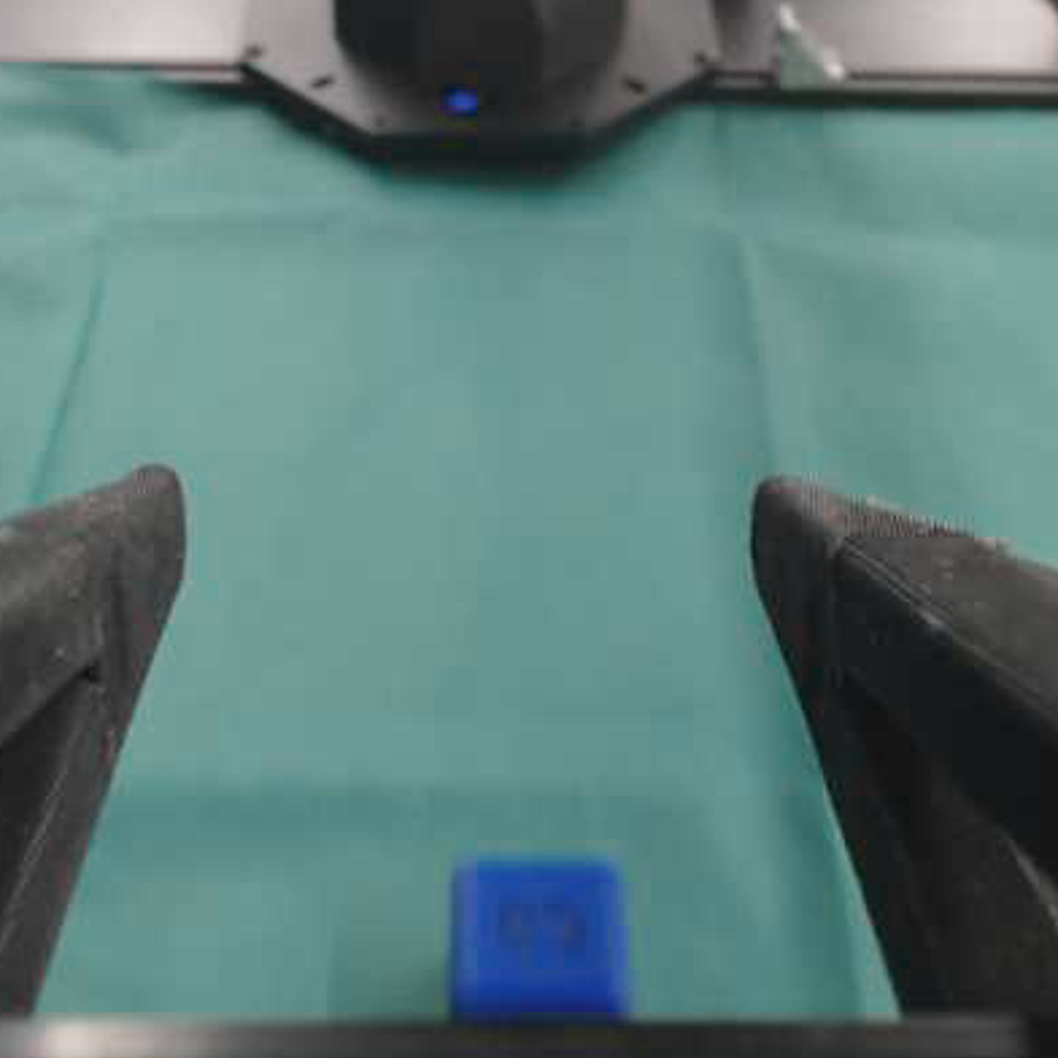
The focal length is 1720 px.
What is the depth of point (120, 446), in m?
0.568
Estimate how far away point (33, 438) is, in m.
0.570
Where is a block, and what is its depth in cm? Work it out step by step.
Pixel: (541, 937)
Endpoints: (452, 939), (627, 939)
Size in pixels = 627 - 452 = 175 px
True size ≈ 4.0 cm
Distance = focal length · true size / size in pixels = 1720 · 4.0 / 175 = 39.3 cm
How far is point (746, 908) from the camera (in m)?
0.442
